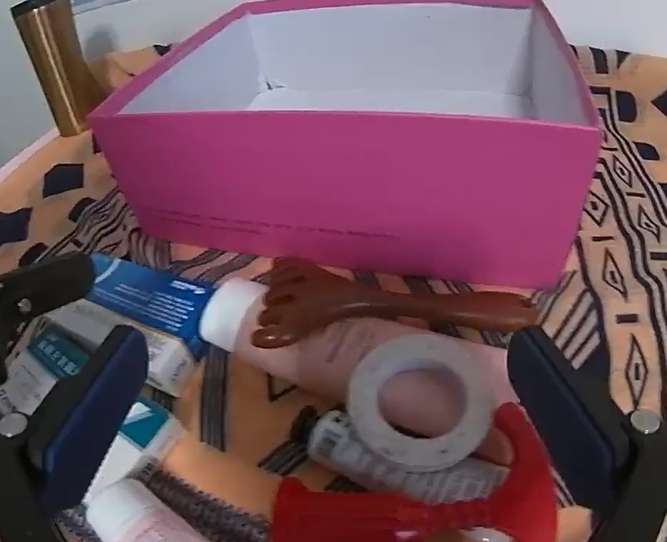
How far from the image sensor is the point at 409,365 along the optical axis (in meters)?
0.179

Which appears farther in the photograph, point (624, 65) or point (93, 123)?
point (624, 65)

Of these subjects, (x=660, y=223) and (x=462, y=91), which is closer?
(x=660, y=223)

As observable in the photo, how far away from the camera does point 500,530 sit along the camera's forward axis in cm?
13.4

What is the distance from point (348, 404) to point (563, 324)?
125mm

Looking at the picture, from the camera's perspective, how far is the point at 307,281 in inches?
8.13

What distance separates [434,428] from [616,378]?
10.0cm

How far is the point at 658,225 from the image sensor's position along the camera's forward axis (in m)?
0.241

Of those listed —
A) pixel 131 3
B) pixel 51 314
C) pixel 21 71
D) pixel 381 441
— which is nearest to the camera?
pixel 381 441

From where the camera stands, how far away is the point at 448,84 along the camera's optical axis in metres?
0.387

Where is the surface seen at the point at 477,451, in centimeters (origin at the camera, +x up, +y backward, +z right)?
(-7.5, -16.2, 5.8)

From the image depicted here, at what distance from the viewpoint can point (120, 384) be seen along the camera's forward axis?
89 millimetres

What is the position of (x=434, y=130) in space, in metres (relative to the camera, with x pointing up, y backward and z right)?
(0.059, -0.176, 0.043)

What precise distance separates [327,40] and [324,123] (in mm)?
252

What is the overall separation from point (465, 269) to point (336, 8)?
0.925 ft

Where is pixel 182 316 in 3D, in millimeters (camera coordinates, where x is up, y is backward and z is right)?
(-25, -219, -78)

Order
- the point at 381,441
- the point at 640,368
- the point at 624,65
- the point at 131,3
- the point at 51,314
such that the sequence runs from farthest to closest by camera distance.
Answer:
the point at 131,3 → the point at 624,65 → the point at 51,314 → the point at 640,368 → the point at 381,441

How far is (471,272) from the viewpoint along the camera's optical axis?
0.236m

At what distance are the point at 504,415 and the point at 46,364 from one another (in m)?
0.234

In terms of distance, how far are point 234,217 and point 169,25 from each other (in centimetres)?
40.6

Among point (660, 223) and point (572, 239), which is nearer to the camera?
point (572, 239)

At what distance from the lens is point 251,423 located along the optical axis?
0.655ft

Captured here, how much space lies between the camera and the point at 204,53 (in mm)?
341
